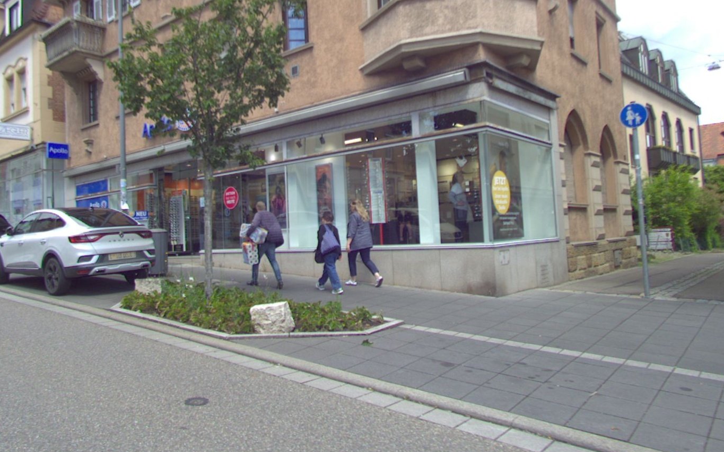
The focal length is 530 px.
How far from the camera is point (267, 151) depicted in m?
13.1

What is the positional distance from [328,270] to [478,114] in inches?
162

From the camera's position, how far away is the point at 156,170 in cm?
1551

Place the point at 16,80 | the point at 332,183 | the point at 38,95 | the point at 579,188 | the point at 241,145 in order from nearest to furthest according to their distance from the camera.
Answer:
1. the point at 241,145
2. the point at 332,183
3. the point at 579,188
4. the point at 38,95
5. the point at 16,80

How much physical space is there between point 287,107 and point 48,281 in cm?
598

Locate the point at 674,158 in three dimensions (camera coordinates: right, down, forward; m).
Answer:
(16.93, -3.64, 30.02)

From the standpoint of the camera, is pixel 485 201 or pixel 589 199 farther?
pixel 589 199

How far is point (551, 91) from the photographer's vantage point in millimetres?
11427

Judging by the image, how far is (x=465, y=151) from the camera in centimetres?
1564

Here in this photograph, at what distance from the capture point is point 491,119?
1058cm

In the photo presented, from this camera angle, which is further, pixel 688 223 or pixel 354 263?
pixel 688 223

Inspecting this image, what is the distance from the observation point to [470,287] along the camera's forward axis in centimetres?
930

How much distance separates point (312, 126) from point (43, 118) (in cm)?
1486

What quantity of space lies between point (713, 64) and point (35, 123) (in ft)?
91.4

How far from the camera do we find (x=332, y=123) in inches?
436

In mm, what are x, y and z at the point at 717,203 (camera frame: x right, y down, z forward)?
(18280, -1157, 28727)

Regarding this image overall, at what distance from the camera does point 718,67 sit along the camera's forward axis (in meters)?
22.7

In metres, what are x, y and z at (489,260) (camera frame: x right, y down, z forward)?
(2.12, 0.55, 9.09)

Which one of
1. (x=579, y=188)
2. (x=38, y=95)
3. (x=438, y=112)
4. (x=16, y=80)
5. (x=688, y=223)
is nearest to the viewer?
(x=438, y=112)

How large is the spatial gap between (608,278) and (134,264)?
10.3 metres

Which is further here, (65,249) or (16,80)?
(16,80)

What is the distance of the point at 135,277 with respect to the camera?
404 inches

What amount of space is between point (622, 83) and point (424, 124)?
861cm
